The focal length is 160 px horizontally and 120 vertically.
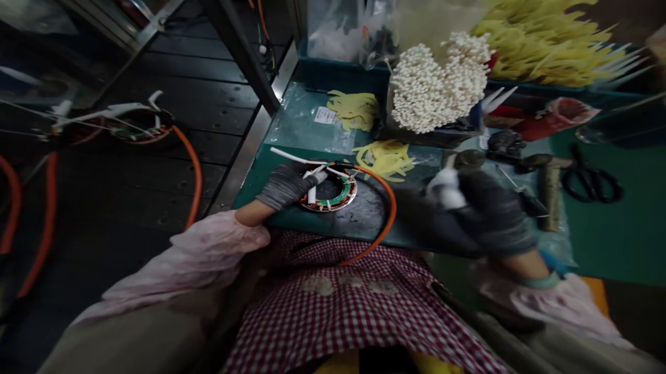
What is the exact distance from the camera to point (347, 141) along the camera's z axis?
37.3 centimetres

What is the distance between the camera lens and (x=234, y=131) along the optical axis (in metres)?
0.386

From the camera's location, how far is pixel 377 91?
0.387 metres

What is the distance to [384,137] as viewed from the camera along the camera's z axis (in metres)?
0.366

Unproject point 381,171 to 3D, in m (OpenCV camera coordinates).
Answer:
(0.110, -0.049, 0.354)

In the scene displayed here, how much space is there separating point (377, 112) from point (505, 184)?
354 mm

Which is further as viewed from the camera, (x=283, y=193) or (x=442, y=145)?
(x=442, y=145)

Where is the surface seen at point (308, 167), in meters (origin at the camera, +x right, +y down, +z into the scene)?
(-0.038, -0.047, 0.279)

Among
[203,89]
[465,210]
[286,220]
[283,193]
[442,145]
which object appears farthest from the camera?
[203,89]

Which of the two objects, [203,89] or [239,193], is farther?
[203,89]

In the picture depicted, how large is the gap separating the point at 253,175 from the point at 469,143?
1.642ft

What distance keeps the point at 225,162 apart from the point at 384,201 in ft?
1.210

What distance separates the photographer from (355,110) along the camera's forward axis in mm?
384

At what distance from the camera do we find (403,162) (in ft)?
1.177

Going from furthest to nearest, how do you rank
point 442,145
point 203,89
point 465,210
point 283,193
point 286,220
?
point 203,89, point 442,145, point 286,220, point 283,193, point 465,210

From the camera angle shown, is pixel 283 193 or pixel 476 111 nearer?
pixel 283 193

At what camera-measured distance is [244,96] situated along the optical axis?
0.415 m

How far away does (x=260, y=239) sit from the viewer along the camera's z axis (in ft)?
0.875

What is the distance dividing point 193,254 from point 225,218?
7.0 centimetres

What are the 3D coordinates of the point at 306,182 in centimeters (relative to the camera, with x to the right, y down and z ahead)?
(-3.8, -1.1, 25.7)

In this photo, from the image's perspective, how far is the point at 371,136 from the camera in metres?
0.383

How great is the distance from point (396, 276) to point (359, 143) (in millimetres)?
362

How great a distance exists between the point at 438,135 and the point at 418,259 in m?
0.414
